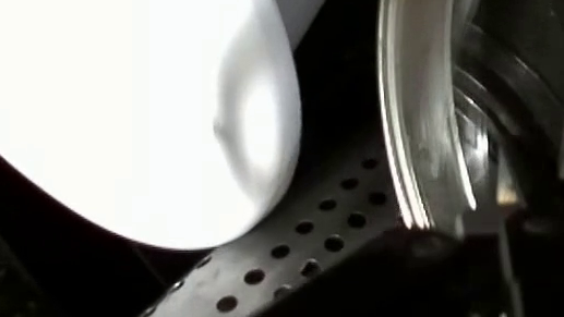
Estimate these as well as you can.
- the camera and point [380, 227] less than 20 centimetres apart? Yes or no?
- No
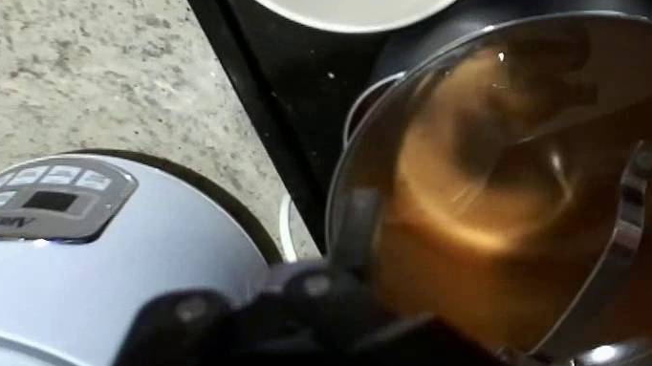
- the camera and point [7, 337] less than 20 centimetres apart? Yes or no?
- No
